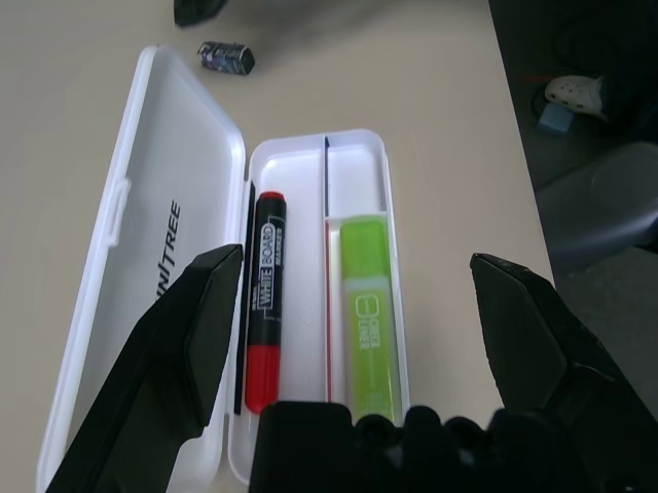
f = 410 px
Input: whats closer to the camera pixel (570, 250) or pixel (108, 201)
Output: pixel (108, 201)
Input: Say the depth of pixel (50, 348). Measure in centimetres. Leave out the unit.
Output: 24.4
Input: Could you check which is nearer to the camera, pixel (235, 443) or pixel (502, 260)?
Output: pixel (502, 260)
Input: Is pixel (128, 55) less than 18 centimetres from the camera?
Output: no
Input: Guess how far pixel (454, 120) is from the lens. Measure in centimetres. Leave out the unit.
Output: 26.9
